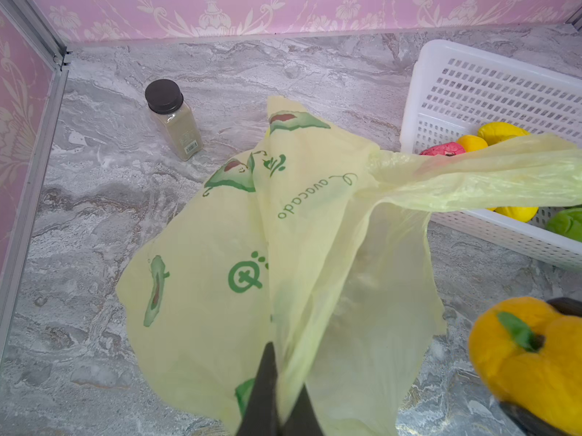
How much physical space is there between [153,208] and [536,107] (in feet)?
2.06

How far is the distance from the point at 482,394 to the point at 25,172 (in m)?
0.74

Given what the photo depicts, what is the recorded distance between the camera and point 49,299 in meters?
0.30

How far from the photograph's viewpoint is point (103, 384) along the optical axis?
10.80 inches

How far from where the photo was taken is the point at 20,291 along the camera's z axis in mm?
297

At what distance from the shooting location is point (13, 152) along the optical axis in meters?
0.38

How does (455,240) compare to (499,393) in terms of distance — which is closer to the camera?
(499,393)

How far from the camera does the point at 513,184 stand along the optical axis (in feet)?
0.51

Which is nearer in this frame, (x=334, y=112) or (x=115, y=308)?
(x=115, y=308)

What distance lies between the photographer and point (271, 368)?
78 millimetres

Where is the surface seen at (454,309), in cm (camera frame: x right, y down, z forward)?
(22.3, 11.7, 34.7)

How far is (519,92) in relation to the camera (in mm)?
407

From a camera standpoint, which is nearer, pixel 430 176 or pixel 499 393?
pixel 499 393

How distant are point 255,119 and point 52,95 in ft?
1.21

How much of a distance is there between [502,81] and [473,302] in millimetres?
327

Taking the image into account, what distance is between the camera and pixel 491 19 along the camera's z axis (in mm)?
596

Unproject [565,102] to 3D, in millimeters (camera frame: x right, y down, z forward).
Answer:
(433, -171, 404)
